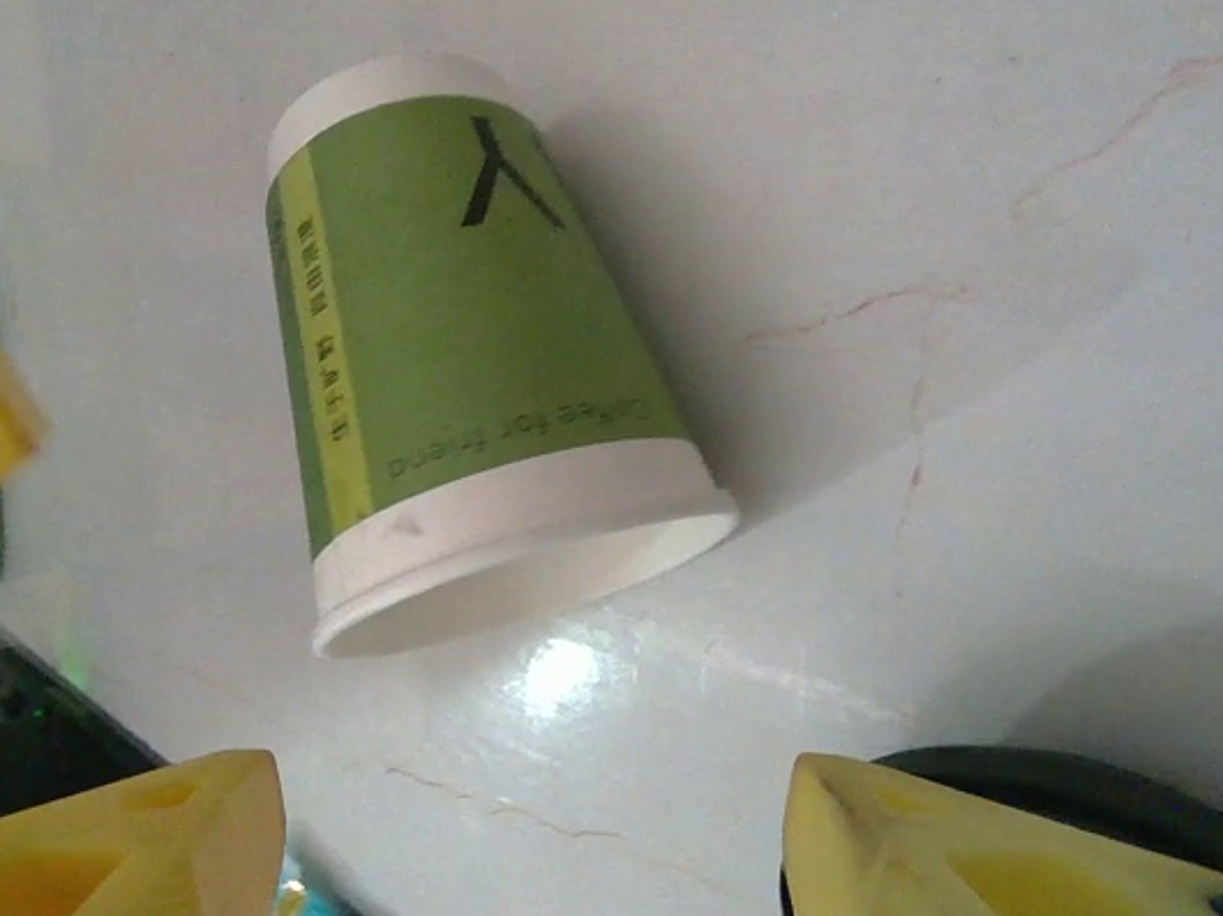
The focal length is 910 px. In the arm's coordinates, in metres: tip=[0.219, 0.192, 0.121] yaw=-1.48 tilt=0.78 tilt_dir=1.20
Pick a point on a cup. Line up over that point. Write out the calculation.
Cup: pixel (458, 358)
Where the gripper would land: (911, 583)
Error right in the picture ≈ -0.056 m
Error up in the picture ≈ 0.044 m
Picture right, in the arm's axes = (cos(yaw), sin(yaw)) = (cos(-1.48), sin(-1.48)) = (0.091, -0.996)
Picture up, in the arm's axes = (-sin(yaw), cos(yaw)) = (0.996, 0.091)
Move = error right · picture right + error up · picture up = -0.056 · (0.091, -0.996) + 0.044 · (0.996, 0.091) = (0.039, 0.060) m
Goal = tip + move = (0.219, 0.192) + (0.039, 0.060) = (0.258, 0.252) m
Length of the move = √(0.039² + 0.060²) = 0.072 m
Lined up before moving (within 0.02 m)? 0.072 ≥ 0.02, so no
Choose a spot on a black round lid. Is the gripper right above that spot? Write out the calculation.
Black round lid: pixel (1081, 808)
Where the gripper would land: (911, 583)
Error right in the picture ≈ 0.035 m
Error up in the picture ≈ -0.024 m
Picture right, in the arm's axes = (cos(yaw), sin(yaw)) = (cos(-1.48), sin(-1.48)) = (0.091, -0.996)
Picture up, in the arm's axes = (-sin(yaw), cos(yaw)) = (0.996, 0.091)
Move = error right · picture right + error up · picture up = 0.035 · (0.091, -0.996) + (-0.024) · (0.996, 0.091) = (-0.021, -0.037) m
Goal = tip + move = (0.219, 0.192) + (-0.021, -0.037) = (0.198, 0.155) m
Length of the move = √((-0.021)² + (-0.037)²) = 0.043 m
Lined up (within 0.02 m)? 0.043 ≥ 0.02, so no
